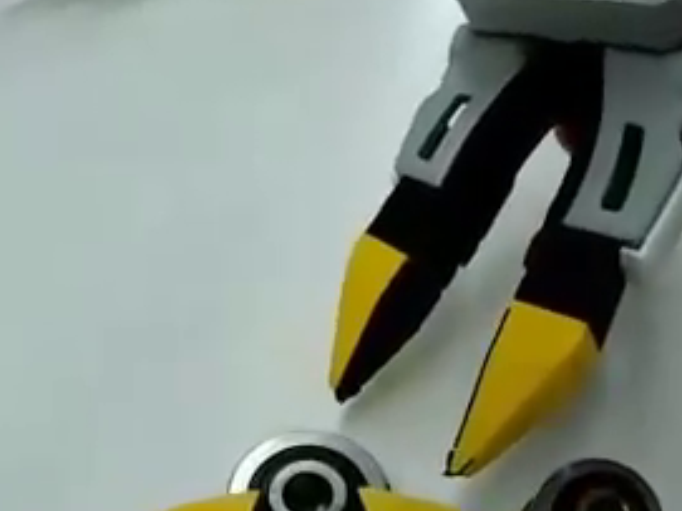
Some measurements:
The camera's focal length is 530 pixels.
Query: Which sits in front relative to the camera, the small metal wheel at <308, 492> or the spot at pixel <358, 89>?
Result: the small metal wheel at <308, 492>
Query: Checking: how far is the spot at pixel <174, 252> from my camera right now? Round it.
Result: 22 cm
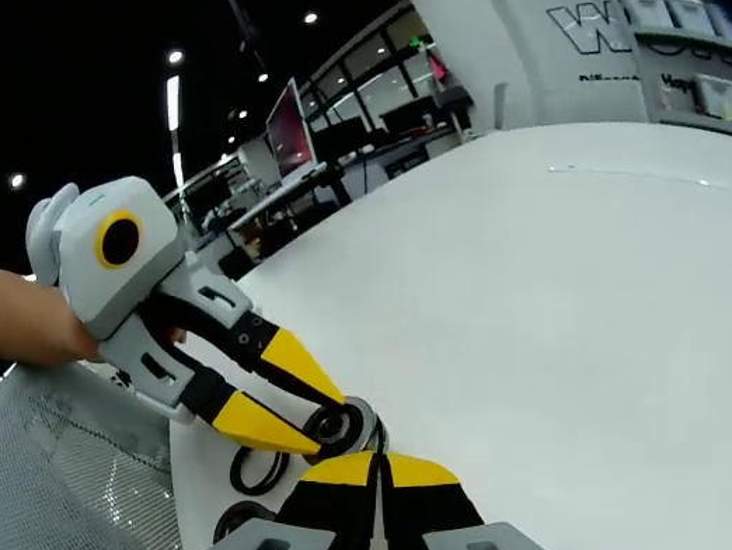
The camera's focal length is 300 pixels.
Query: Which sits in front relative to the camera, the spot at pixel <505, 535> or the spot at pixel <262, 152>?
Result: the spot at pixel <505, 535>
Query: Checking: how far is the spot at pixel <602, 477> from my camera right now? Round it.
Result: 6 cm
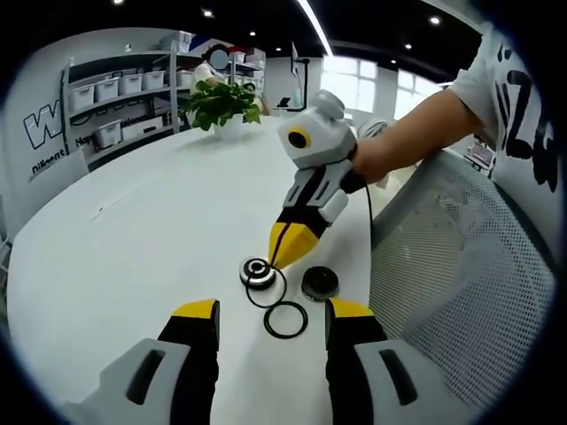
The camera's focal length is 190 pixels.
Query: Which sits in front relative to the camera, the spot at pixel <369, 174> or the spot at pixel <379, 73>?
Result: the spot at pixel <369, 174>
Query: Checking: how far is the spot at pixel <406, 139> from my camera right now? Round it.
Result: 21 cm
